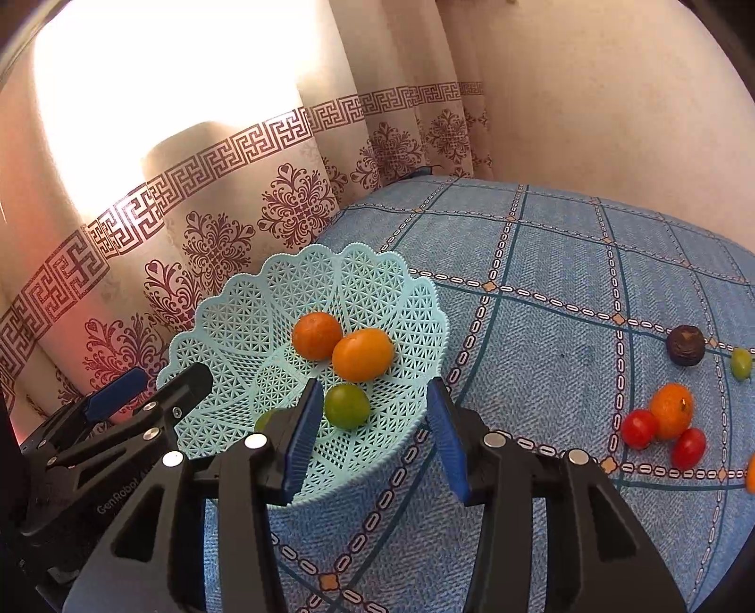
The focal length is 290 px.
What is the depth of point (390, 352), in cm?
19.5
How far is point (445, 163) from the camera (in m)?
0.659
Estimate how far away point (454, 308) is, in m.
0.239
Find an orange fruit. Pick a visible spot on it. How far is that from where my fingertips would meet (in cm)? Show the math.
Where the fingertips would meet: at (377, 391), depth ≈ 12.9 cm
Orange fruit: at (315, 333), depth ≈ 20.9 cm
Forward = object depth - fingertip depth = 20.9 - 12.9 = 8.0 cm
Right of the fingertips ≈ -4.4 cm
Down from the fingertips ≈ -2.1 cm
Total distance = √(forward² + right² + down²) = √(8.0² + (-4.4)² + (-2.1)²) = 9.4 cm
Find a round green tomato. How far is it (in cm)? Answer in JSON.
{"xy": [347, 405], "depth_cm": 17.1}
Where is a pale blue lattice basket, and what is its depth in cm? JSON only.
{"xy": [239, 335], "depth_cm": 24.4}
